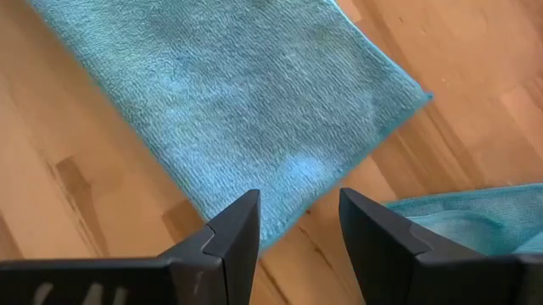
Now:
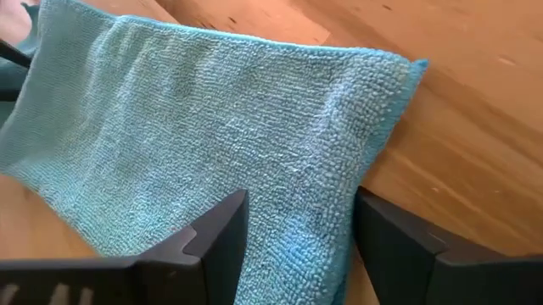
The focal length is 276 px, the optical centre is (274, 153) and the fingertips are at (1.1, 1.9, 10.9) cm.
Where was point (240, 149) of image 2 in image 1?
[289, 80]
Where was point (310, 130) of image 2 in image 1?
[344, 98]
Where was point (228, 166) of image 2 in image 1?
[274, 87]
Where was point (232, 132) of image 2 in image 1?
[288, 64]
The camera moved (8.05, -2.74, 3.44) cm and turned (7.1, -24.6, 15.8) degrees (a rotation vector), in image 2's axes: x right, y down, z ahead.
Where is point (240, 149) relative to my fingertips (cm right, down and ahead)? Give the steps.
In image 1: (289, 80)
Lens distortion: small
With the camera's turn undone = (289, 80) rotated by (-7.1, 24.6, -15.8) degrees = (396, 91)
Shift in x = 396 − 240 = 156 px
Pixels from centre = 396 − 274 = 122 px
Depth = (focal length × move right − pixels from centre × move ahead) / shift = (276 × 8.05 − 122 × 3.44) / 156 = (2221.8 − 419.68) / 156 = 1802.12 / 156 = 11.6 cm
Right of the camera = (x − centre x) × depth / focal length = (240 − 274) × 11.6 / 276 = -1.4 cm
Down from the camera = (y − centre y) × depth / focal length = (149 − 153) × 11.6 / 276 = -0.2 cm
From the fingertips = (right, down, depth) − fingertips = (-1.4, -0.2, 11.6) − (1.1, 1.9, 10.9) = (-2.5, -2.1, 0.7) cm
Between the fingers? maybe
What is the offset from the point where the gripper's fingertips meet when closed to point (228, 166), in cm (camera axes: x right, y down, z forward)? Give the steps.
In image 1: (274, 87)
Lens distortion: small
With the camera's turn undone = (274, 87) rotated by (-7.1, 24.6, -15.8) degrees = (382, 104)
Shift in x = 382 − 228 = 154 px
Pixels from centre = 382 − 274 = 108 px
Depth = (focal length × move right − pixels from centre × move ahead) / shift = (276 × 8.05 − 108 × 3.44) / 154 = (2221.8 − 371.52) / 154 = 1850.28 / 154 = 12.0 cm
Right of the camera = (x − centre x) × depth / focal length = (228 − 274) × 12.0 / 276 = -2.0 cm
Down from the camera = (y − centre y) × depth / focal length = (166 − 153) × 12.0 / 276 = 0.6 cm
From the fingertips = (right, down, depth) − fingertips = (-2.0, 0.6, 12.0) − (1.1, 1.9, 10.9) = (-3.1, -1.3, 1.1) cm
Between the fingers? maybe
